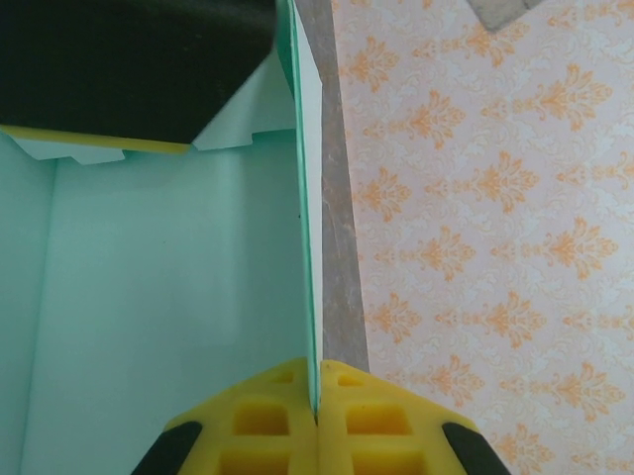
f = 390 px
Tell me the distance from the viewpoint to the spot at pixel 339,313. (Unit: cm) 38.3 cm.
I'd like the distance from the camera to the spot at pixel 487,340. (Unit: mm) 411 mm.
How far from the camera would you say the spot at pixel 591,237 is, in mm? 363 mm.
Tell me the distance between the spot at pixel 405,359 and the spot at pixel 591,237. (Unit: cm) 22.9 cm.
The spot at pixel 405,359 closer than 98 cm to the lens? Yes.
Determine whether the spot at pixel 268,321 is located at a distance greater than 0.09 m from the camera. Yes.
